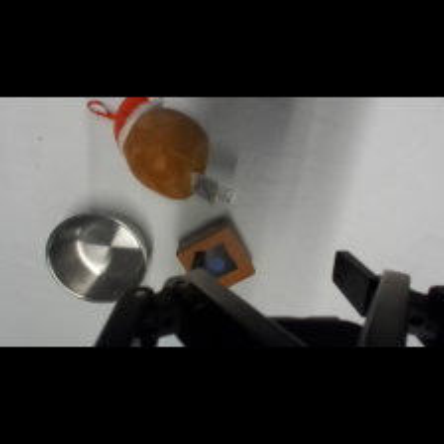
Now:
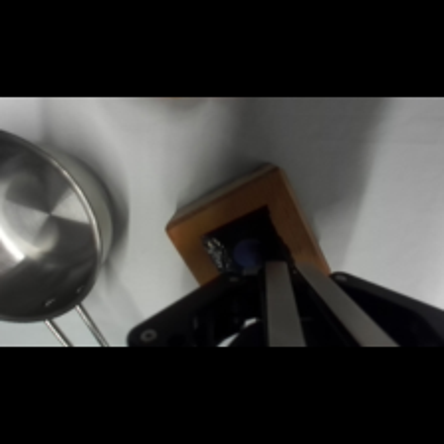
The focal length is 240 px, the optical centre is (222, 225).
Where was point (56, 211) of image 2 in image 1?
[114, 245]
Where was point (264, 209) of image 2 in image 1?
[222, 243]
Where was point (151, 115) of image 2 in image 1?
[166, 198]
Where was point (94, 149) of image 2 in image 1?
[136, 214]
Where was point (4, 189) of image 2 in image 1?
[85, 237]
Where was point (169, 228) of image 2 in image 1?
[178, 253]
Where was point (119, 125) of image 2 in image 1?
[150, 202]
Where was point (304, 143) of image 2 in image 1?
[242, 209]
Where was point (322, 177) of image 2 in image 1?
[252, 224]
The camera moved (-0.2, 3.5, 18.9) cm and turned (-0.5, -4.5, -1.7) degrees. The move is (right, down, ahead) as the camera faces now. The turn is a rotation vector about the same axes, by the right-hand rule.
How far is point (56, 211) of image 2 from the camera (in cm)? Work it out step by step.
Same point in image 1: (114, 245)
Lens distortion: small
Corrected for the turn = (114, 245) rotated by (0.5, 4.5, 1.7) degrees = (136, 239)
Parallax in x = 136 − 56 = 80 px
Pixels from centre = 136 − 222 = -86 px
Depth = (focal length × move right − pixels from centre × move ahead) / parallax = (240 × (-0.2) − (-86) × 18.9) / 80 = (-48 − (-1625.4)) / 80 = 1577.4 / 80 = 19.7 cm
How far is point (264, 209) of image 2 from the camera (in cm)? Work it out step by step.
Same point in image 1: (222, 243)
Lens distortion: small
Corrected for the turn = (222, 243) rotated by (0.5, 4.5, 1.7) degrees = (240, 241)
Parallax in y = 241 − 209 = 32 px
Pixels from centre = 241 − 225 = 16 px
Depth = (focal length × move down − pixels from centre × move ahead) / parallax = (240 × 3.5 − 16 × 18.9) / 32 = (840 − 302.4) / 32 = 537.6 / 32 = 16.8 cm
